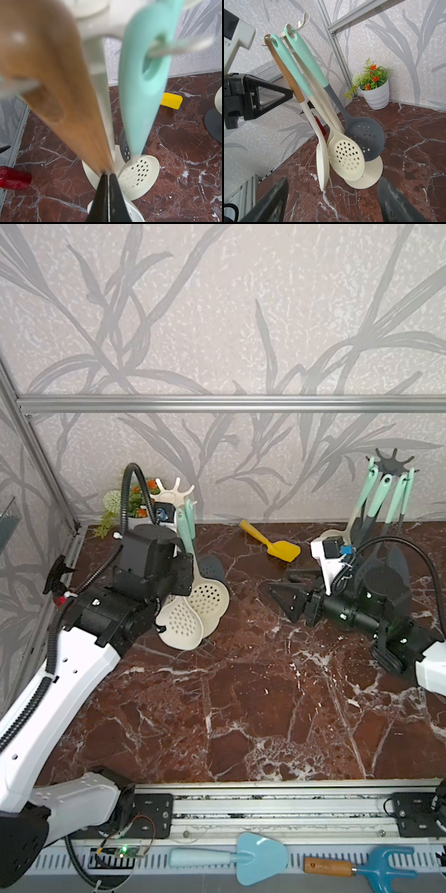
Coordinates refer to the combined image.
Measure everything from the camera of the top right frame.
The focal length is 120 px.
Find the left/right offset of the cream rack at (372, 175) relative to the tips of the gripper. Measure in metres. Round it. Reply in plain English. The side-to-side move that centers the gripper on the cream rack at (372, 175) is 0.12 metres to the right.
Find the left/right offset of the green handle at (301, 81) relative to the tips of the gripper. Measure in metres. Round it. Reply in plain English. The side-to-side move that centers the gripper on the green handle at (301, 81) is 0.06 metres to the left.
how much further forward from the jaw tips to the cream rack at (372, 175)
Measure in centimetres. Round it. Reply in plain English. Along the tool axis, the cream rack at (372, 175) sits beyond the tool tip by 20 centimetres.
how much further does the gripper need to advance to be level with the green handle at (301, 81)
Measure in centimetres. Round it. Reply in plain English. Measured along the approach axis, the fingertips are short of the green handle at (301, 81) by 16 centimetres.
